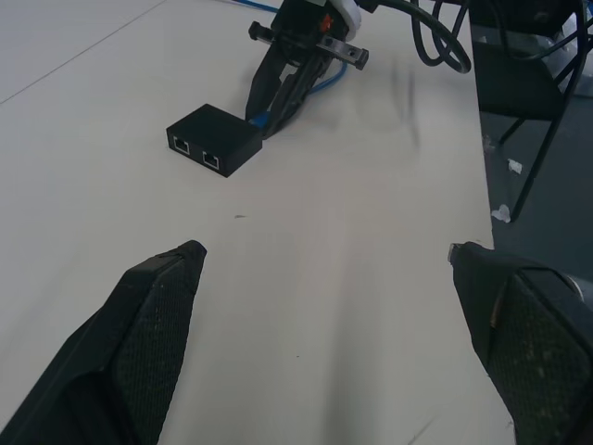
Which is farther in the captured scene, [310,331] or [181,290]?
[310,331]

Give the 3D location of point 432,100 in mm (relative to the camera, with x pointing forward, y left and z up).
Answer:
(350, -131, 120)

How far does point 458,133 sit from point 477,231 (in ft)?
0.374

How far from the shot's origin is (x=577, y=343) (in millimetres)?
57

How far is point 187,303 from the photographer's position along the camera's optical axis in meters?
0.088

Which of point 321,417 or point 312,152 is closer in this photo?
point 321,417

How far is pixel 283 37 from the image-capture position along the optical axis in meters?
0.279

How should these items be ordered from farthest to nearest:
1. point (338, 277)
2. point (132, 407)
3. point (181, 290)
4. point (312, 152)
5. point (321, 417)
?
point (312, 152) → point (338, 277) → point (321, 417) → point (181, 290) → point (132, 407)

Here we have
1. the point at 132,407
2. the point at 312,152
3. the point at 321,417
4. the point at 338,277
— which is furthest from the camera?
the point at 312,152

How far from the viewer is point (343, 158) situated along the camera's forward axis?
0.898 feet

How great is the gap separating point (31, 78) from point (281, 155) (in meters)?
0.232

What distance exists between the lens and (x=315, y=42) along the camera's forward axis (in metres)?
0.271

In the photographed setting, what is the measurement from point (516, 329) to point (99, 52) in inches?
16.10

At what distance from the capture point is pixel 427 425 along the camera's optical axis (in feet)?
0.529

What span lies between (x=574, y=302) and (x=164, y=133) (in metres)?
0.270

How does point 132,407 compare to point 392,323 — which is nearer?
point 132,407

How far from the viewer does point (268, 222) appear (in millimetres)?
227

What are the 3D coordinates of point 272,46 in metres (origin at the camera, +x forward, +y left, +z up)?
(0.289, 0.019, 0.141)

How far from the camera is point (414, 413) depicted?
0.164m

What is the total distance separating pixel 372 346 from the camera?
0.182 m

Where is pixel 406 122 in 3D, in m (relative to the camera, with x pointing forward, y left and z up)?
(0.320, -0.096, 0.090)

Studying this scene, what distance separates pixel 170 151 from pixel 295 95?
0.103 metres

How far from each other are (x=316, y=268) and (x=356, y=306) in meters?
0.031
